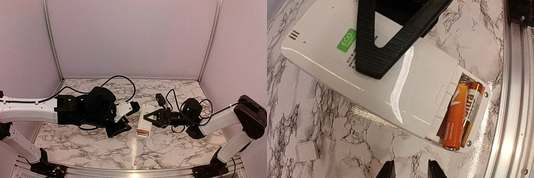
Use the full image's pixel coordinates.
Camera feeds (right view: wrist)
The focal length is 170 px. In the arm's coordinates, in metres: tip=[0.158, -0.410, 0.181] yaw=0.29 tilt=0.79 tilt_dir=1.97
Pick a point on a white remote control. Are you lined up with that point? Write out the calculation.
White remote control: at (381, 88)
Where the gripper would land if it went straight down: (423, 152)
Offset right in the picture ~ -0.013 m
Offset up in the picture ~ 0.045 m
Picture right, in the arm's axes = (cos(yaw), sin(yaw)) = (cos(0.29), sin(0.29)) = (0.958, 0.286)
Picture up, in the arm's axes = (-sin(yaw), cos(yaw)) = (-0.286, 0.958)
Move = offset right * picture right + offset up * picture up = -0.013 * (0.958, 0.286) + 0.045 * (-0.286, 0.958) = (-0.025, 0.039) m
New position = tip + move = (0.158, -0.410) + (-0.025, 0.039) = (0.133, -0.371) m
Distance to move = sqrt((-0.025)**2 + 0.039**2) = 0.046 m
Lined up (within 0.02 m)? 0.046 >= 0.02, so no
